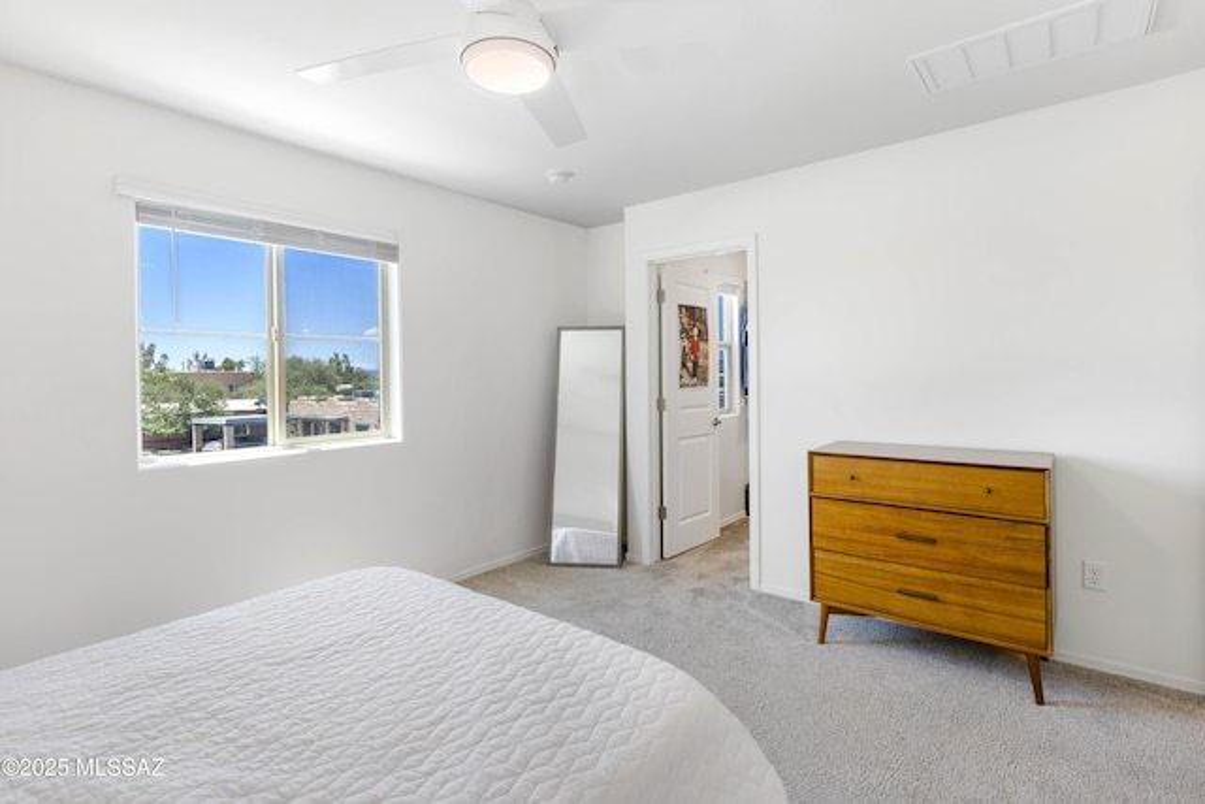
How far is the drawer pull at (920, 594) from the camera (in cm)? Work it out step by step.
Opposite edges: (895, 591), (939, 599)
Actual size ≈ 19.0 cm
Size in pixels = √((939 − 895)² + (599 − 591)²) = 45 px
Focal length ≈ 600 px
Distance from the camera = focal length × actual size / size in pixels = 600 × 19.0 / 45 = 253.3 cm
